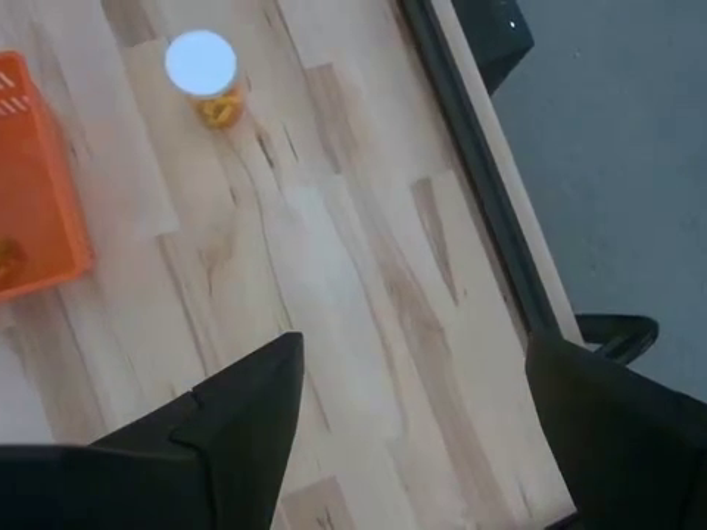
From the spot at pixel <424, 72>, how far is the spot at pixel <670, 362>?
a) 31.9 cm b) 16.1 cm c) 63.0 cm d) 124.7 cm
Answer:
d) 124.7 cm
What is the direct line distance between the black frame rail seen at <479, 192> and the spot at pixel <97, 64>?
a) 17.3 cm b) 56.5 cm c) 102.0 cm d) 31.3 cm
Answer:
d) 31.3 cm
The spot at pixel <31, 25> or the spot at pixel <670, 362>: which one is nearer the camera?
a) the spot at pixel <670, 362> b) the spot at pixel <31, 25>
Answer:
b) the spot at pixel <31, 25>
The black frame rail seen at <479, 192> is how far from the camera?
a) 20.7 cm b) 38.3 cm c) 71.0 cm
Answer:
b) 38.3 cm
What distance separates the spot at pixel <676, 87> from the camera?
a) 134.1 cm b) 65.1 cm c) 31.6 cm d) 276.2 cm
Answer:
a) 134.1 cm
How far back from the lens is the spot at pixel <488, 212>?
a) 7.3 cm b) 12.6 cm c) 21.9 cm d) 38.1 cm
Answer:
d) 38.1 cm
Let me check the distance from the spot at pixel <488, 212> to the spot at pixel <142, 140>.
a) 27.5 cm b) 7.5 cm c) 3.9 cm d) 14.3 cm
Answer:
a) 27.5 cm
Report the depth value at the spot at pixel <97, 64>.
a) 151.7 cm b) 37.3 cm c) 75.2 cm d) 18.5 cm
Answer:
b) 37.3 cm
